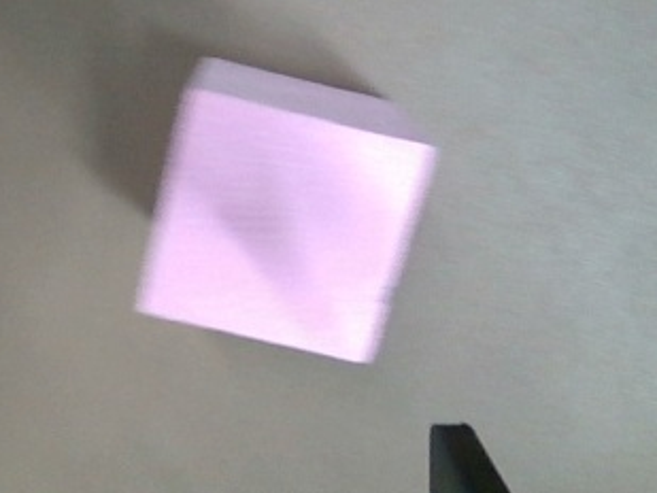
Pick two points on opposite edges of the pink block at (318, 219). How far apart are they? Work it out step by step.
Actual size ≈ 6.1 cm
Edge pixels: (165, 183), (409, 241)
Size in pixels = √((409 − 165)² + (241 − 183)²) = 251 px
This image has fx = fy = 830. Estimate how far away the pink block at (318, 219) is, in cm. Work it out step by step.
Depth = focal length × actual size ÷ size in pixels = 830 × 6.1 ÷ 251 = 20.2 cm
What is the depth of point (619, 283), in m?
0.27
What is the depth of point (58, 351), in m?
0.28
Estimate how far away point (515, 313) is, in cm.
26.8
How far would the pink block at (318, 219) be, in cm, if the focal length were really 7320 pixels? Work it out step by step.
Depth = focal length × actual size ÷ size in pixels = 7320 × 6.1 ÷ 251 = 177.9 cm
